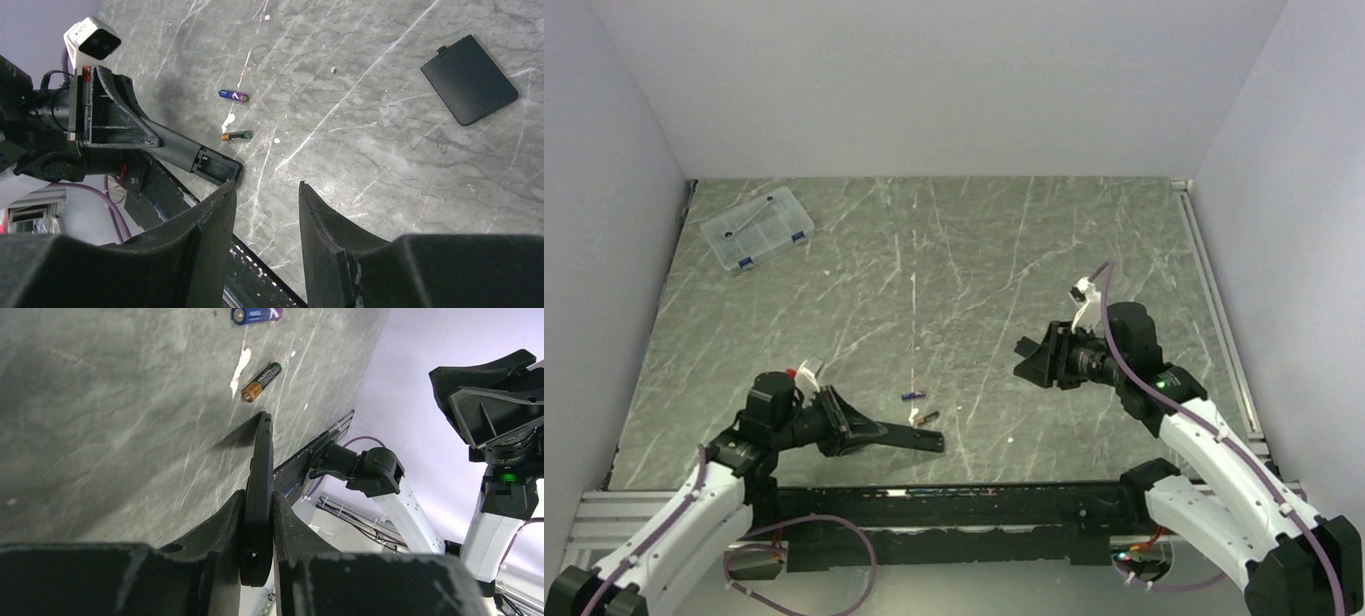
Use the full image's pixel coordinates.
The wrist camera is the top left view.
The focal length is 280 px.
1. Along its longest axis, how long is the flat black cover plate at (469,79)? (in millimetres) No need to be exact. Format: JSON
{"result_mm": 58}
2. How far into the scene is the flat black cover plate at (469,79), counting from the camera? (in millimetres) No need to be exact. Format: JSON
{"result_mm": 196}
